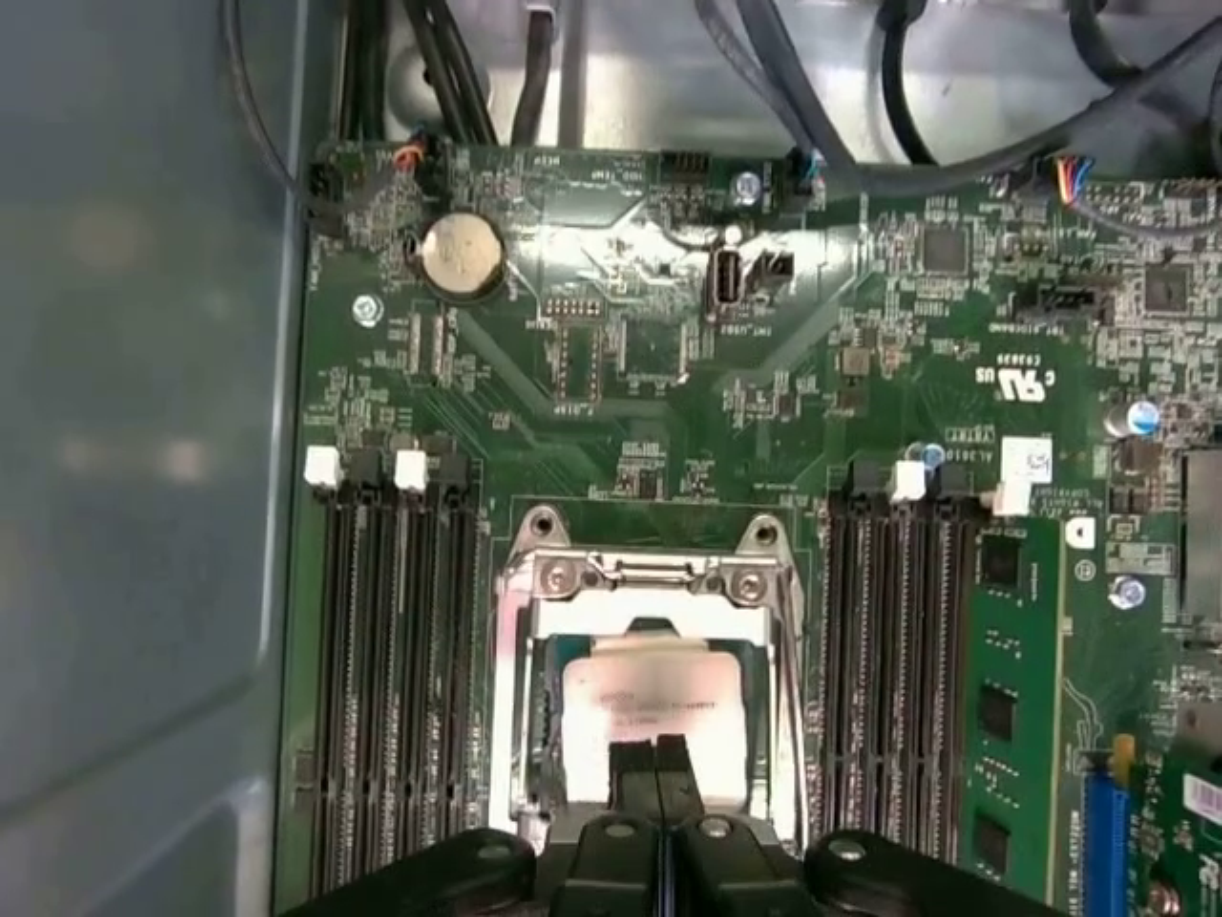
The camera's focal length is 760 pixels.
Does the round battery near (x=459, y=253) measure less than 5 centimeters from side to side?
yes
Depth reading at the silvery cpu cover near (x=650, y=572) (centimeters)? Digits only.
18.4
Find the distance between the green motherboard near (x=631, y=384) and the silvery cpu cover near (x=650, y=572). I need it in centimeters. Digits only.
4.7
